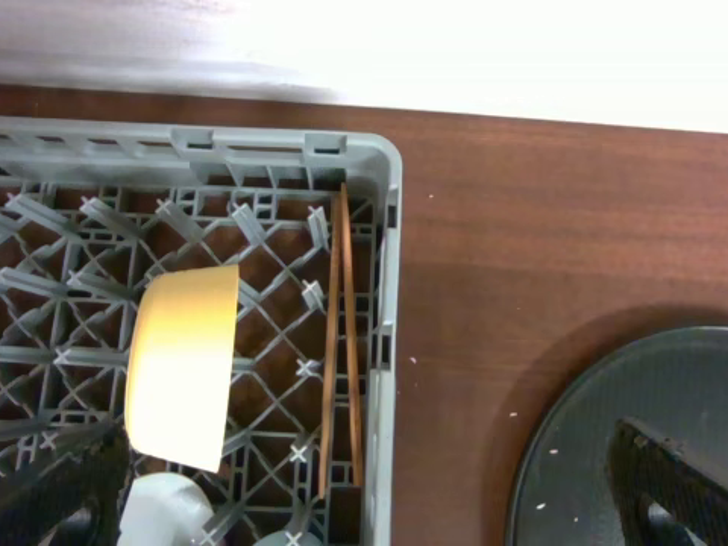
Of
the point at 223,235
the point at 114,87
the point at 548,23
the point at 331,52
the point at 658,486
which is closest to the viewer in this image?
the point at 658,486

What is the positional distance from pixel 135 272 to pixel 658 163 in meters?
0.49

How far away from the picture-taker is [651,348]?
0.41 meters

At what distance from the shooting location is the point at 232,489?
37.8cm

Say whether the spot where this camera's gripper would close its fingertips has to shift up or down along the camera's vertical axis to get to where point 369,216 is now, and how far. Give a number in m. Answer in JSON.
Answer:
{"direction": "up", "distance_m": 0.083}

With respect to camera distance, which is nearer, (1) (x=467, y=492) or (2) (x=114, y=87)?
(1) (x=467, y=492)

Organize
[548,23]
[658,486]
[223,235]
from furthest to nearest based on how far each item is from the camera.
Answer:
[223,235] → [548,23] → [658,486]

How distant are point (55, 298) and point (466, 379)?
0.34 meters

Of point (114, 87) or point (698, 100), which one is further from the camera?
point (114, 87)

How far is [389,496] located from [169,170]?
0.974 feet

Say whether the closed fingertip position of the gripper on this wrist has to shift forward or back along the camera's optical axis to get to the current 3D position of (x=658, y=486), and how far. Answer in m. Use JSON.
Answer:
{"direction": "back", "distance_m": 0.017}

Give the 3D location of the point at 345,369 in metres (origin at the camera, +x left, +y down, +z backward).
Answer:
(0.015, 0.078, -0.402)

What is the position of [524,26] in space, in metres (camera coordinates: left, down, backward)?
(-0.116, -0.178, -0.352)

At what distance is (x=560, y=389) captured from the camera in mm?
416

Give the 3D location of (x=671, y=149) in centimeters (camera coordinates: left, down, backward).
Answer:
(-29.5, -11.9, -46.5)

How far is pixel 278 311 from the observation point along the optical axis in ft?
1.36

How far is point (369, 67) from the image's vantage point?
41.2cm

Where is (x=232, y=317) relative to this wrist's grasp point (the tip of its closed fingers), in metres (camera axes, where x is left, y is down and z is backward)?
(0.067, -0.011, -0.156)

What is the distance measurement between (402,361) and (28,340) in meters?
0.31

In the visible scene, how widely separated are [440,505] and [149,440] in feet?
0.80

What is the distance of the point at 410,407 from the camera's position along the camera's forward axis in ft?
1.35

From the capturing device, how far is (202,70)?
42.9 centimetres

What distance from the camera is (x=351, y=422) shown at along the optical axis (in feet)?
1.27

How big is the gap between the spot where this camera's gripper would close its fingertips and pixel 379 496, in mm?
230

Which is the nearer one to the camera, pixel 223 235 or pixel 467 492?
pixel 467 492

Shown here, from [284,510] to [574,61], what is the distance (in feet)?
1.37

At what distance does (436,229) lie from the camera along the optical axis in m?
0.44
